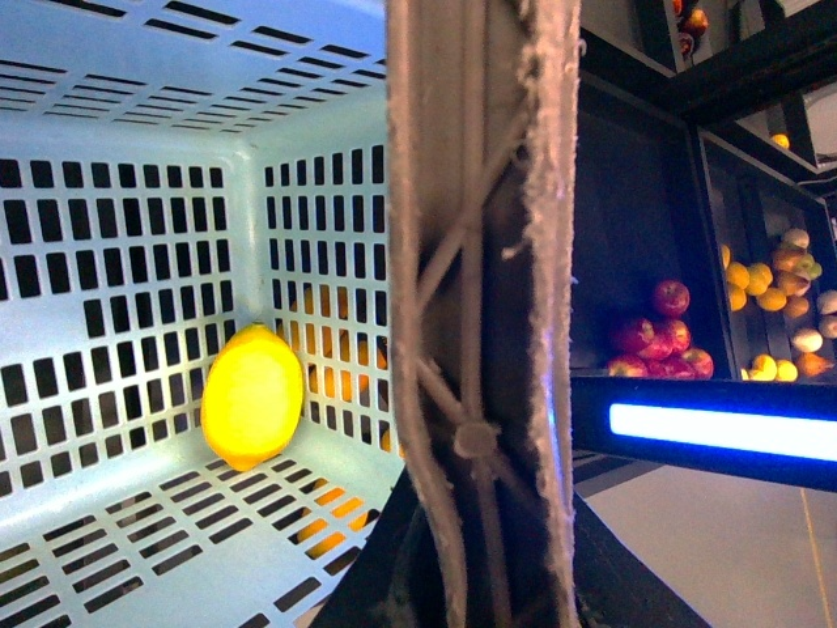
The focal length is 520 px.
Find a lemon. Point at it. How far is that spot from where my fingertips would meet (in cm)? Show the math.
Where the fingertips would meet: pixel (463, 431), depth ≈ 10.2 cm
Lemon: pixel (251, 406), depth ≈ 32.2 cm
Ahead = object depth - fingertip depth = 32.2 - 10.2 = 22.0 cm
Right of the fingertips ≈ -11.1 cm
Down from the fingertips ≈ 3.1 cm
Straight-line distance = √(ahead² + right² + down²) = √(22.0² + (-11.1)² + 3.1²) = 24.8 cm
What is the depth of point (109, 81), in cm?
20.8
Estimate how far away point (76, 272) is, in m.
0.281
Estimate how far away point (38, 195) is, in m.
0.266
